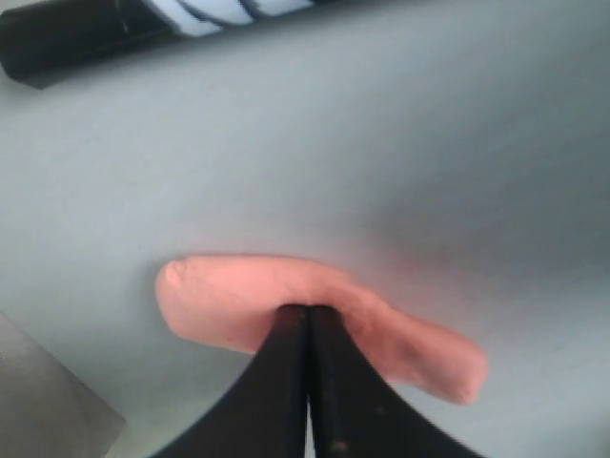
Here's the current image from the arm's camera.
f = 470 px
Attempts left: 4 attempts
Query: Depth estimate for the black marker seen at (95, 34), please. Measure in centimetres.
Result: 8.0 cm.
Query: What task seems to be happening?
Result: Possibly reaching for or pressing the pink lump
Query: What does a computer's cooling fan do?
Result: It moves air to carry heat away from the computer's parts.
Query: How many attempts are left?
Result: There are 4 attempts left.
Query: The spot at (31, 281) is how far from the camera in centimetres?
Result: 11.7 cm.
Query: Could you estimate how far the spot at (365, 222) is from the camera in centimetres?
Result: 9.2 cm.
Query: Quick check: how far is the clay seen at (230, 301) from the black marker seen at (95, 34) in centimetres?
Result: 5.8 cm.
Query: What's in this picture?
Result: A soft-looking pink lump lies on a pale grey surface by a dark gripper tip, with a black stick-like object with pale markings at the top.
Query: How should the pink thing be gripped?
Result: Gently, around its middle
